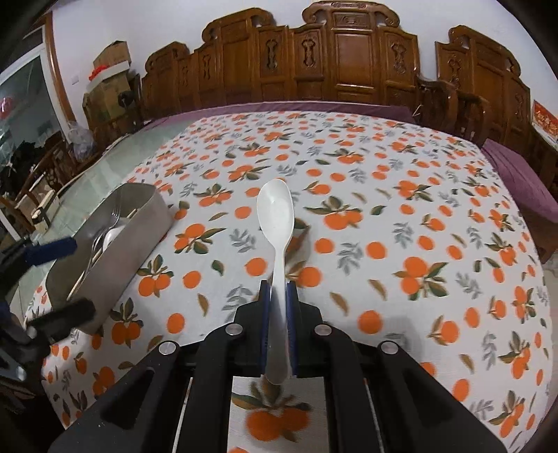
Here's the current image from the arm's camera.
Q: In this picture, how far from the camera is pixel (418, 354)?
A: Maybe 0.123m.
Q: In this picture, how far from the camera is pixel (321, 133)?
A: Maybe 0.389m.
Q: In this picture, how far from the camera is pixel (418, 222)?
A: Maybe 0.211m.
